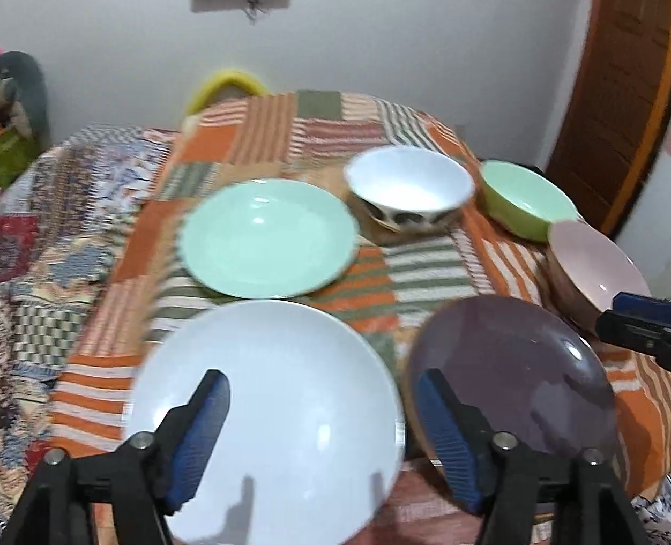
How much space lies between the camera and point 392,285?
0.29 meters

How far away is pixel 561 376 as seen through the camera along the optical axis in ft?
0.72

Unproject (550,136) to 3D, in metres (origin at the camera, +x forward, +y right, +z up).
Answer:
(1.884, 1.569, 1.010)

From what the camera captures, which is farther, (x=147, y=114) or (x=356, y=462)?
(x=147, y=114)

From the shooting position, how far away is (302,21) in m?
1.13

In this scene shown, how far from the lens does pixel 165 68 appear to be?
1.09m

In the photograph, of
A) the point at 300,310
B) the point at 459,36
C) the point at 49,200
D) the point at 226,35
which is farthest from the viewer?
the point at 459,36

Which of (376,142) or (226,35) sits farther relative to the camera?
(226,35)

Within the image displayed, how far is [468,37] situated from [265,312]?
184.4 centimetres

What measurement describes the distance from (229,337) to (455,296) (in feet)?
0.64

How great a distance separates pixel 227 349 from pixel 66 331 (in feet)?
1.21

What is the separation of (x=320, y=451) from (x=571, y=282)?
24.9cm

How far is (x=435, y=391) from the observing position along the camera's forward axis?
0.308 ft

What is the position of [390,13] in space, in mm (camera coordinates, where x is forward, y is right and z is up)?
(1178, 267, 1225)

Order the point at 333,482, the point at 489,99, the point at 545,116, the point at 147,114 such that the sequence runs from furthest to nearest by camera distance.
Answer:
the point at 545,116
the point at 489,99
the point at 147,114
the point at 333,482

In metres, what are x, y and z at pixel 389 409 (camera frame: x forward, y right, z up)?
(0.206, 0.037, -0.091)

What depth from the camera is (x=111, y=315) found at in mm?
304

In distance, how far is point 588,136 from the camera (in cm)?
154.1

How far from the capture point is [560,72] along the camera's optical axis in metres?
1.54

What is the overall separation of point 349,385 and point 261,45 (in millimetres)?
1473

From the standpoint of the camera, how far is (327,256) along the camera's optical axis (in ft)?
1.07

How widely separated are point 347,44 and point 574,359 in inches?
60.71
